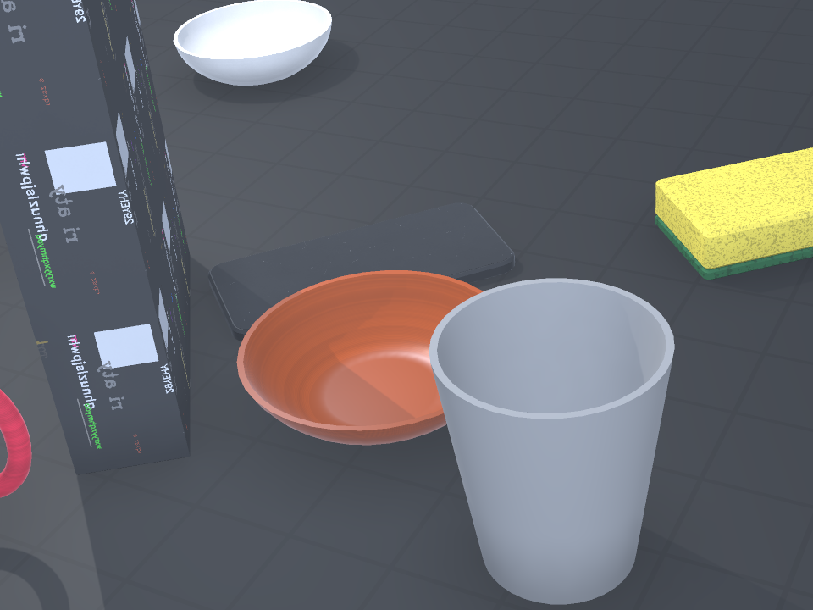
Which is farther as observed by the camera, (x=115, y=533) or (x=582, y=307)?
(x=115, y=533)

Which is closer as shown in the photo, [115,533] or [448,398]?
[448,398]

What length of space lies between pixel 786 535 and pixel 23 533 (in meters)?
0.325

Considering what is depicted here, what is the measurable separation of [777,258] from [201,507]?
0.331 meters

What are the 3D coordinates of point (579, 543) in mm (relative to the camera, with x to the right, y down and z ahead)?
(64, 89, 486)

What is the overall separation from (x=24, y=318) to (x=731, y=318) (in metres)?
0.381

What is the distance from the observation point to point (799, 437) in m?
0.579

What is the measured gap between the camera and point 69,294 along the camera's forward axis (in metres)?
0.553

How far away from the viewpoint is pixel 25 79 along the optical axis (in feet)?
1.642

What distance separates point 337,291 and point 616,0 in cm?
49.1

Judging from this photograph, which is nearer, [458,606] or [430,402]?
[458,606]

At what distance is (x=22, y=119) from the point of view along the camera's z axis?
50.9 cm

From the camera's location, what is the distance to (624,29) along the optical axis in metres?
0.993

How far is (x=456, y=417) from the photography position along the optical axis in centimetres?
46.9

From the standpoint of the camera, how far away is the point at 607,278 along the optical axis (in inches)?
27.68

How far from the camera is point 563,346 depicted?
526 mm

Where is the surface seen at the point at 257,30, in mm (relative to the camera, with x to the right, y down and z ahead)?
(-117, -214, 1022)

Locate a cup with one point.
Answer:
[562,466]
